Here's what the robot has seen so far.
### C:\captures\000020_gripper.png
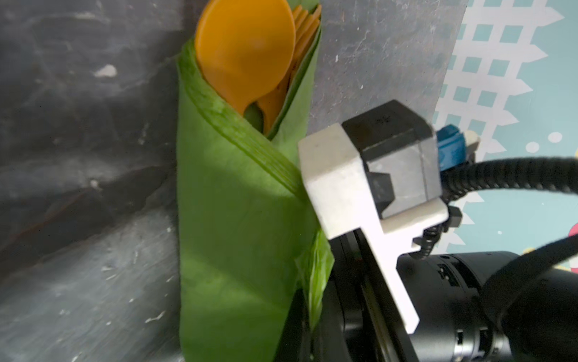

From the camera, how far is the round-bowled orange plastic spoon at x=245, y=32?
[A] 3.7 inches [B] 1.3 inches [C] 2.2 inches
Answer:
[A] 3.7 inches
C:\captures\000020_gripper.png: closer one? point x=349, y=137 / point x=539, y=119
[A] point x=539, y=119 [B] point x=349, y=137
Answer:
[B] point x=349, y=137
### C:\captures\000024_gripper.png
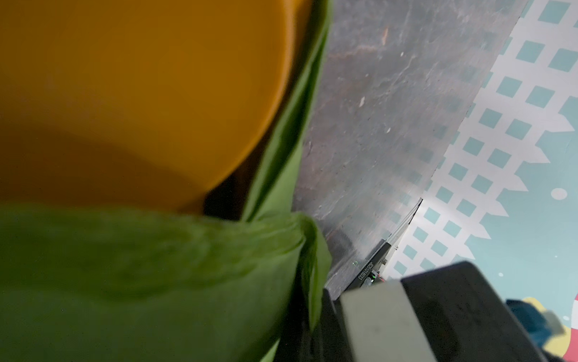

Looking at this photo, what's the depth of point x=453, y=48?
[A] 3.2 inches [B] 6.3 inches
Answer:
[B] 6.3 inches
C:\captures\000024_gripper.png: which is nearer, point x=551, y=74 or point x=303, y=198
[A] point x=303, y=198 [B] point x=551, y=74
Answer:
[A] point x=303, y=198
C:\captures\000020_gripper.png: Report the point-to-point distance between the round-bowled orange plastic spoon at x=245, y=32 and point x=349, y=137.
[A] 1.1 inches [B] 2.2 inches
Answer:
[B] 2.2 inches
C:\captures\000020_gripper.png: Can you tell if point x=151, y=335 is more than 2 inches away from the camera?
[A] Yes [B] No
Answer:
[A] Yes
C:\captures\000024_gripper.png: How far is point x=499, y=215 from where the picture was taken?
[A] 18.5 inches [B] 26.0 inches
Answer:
[A] 18.5 inches
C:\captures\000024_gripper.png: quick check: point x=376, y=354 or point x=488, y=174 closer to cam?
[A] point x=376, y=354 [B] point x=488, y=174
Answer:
[A] point x=376, y=354
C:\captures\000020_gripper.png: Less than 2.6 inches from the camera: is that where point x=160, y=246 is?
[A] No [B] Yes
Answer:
[A] No
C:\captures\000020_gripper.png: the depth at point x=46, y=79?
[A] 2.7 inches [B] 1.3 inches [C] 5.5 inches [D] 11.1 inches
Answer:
[A] 2.7 inches
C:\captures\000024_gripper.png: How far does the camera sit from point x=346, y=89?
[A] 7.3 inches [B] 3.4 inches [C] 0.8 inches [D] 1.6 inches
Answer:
[B] 3.4 inches
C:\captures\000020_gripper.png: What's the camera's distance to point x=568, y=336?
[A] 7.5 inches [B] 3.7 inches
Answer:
[B] 3.7 inches
